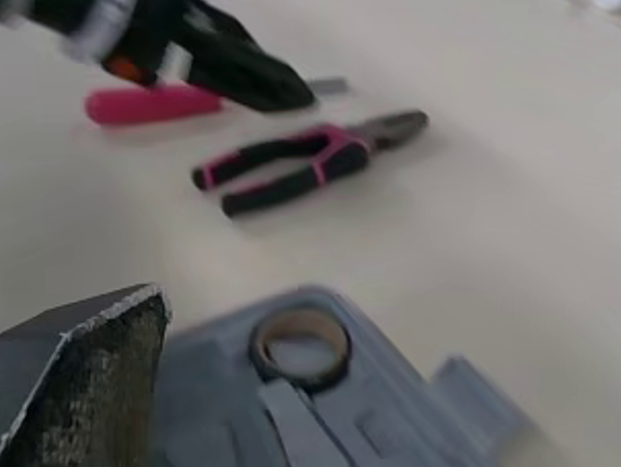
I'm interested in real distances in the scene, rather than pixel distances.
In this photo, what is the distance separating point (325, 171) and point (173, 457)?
0.655 feet

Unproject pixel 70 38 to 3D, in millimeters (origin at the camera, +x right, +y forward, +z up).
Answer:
(-114, 395, 93)

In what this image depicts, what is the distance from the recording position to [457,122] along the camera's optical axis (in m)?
0.553

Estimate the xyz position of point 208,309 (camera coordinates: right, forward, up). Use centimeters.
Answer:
(-4.9, 39.7, -3.7)

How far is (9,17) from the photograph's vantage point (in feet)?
1.264

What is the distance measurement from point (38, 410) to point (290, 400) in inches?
10.53

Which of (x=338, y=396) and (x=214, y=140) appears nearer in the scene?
(x=338, y=396)

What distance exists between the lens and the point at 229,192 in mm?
479

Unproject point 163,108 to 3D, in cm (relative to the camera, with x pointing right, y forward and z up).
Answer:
(-9.3, 52.3, 8.0)

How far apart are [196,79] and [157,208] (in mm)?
84

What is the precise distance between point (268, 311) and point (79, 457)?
295mm

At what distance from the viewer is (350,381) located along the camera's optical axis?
34.0cm

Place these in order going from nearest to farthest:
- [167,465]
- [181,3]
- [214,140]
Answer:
1. [167,465]
2. [181,3]
3. [214,140]

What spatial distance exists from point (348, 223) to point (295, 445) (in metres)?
0.174

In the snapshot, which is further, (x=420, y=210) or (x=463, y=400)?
(x=420, y=210)

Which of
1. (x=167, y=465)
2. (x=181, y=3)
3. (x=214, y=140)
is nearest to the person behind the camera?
(x=167, y=465)

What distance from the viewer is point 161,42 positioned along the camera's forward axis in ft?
1.317

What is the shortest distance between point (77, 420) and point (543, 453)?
282mm

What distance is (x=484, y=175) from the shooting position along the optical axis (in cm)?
50.1

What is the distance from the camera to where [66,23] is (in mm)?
386

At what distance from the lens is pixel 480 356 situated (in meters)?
0.369

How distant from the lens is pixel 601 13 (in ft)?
2.382

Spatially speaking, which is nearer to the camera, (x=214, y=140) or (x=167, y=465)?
(x=167, y=465)
